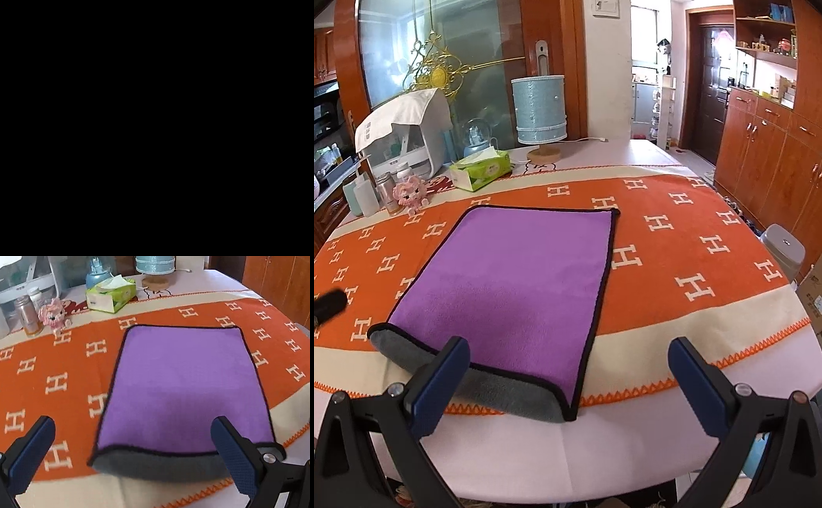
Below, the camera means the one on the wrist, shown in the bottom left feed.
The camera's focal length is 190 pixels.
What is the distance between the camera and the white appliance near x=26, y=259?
39.2 cm
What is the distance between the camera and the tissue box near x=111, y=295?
44.4 cm
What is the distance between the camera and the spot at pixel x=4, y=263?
33.9 cm
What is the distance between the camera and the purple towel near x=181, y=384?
33.5 cm
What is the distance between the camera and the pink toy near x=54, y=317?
39.6 cm
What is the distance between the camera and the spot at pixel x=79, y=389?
32.5 cm
